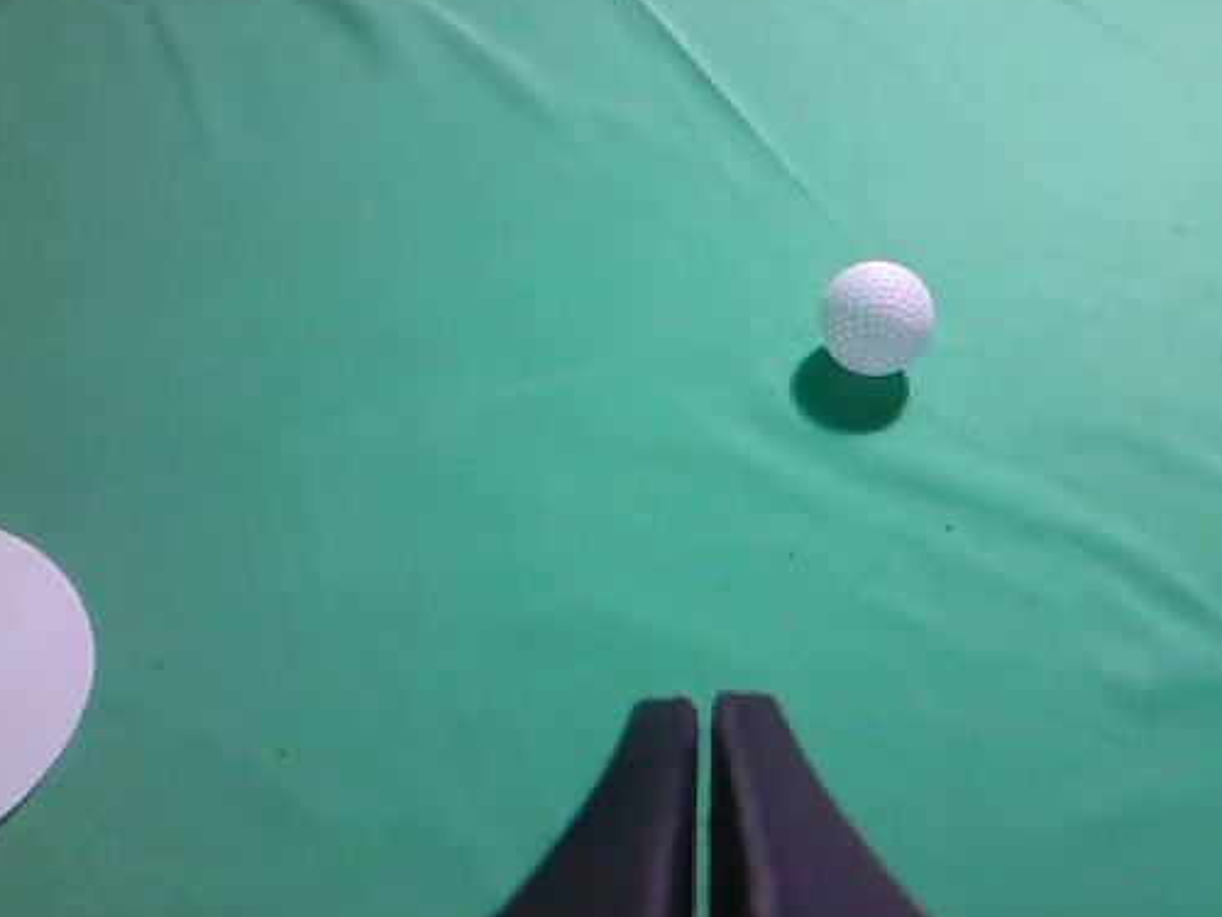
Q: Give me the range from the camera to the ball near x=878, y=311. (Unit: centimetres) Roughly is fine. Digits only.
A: 41
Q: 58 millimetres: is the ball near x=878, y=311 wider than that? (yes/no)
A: no
